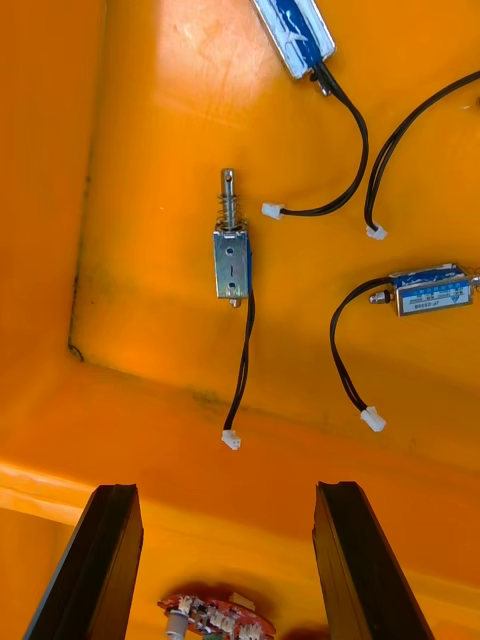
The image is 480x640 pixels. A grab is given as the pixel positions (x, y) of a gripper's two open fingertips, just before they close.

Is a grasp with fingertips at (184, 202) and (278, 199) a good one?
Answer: No

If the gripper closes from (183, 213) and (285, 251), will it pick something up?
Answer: Yes

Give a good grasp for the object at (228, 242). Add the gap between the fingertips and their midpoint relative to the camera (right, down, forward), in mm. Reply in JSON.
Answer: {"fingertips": [[191, 231], [279, 231]], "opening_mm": 37, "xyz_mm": [2, -33, 165]}

